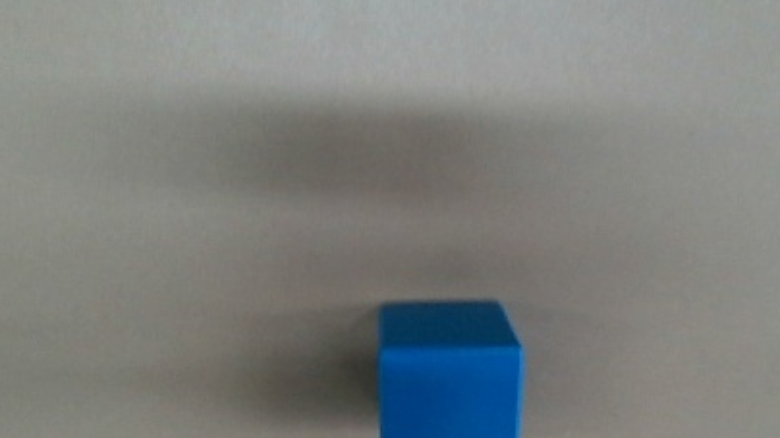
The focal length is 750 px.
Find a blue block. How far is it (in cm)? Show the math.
Position in the image: (450, 354)
Edges: (379, 385), (522, 385)
Span in pixels = 522 − 379 = 143 px
Actual span ≈ 4.9 cm
Depth = focal length × actual span / span in pixels = 750 × 4.9 / 143 = 25.7 cm
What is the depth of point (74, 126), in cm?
26.7
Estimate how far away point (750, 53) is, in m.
0.27
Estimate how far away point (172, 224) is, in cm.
28.1
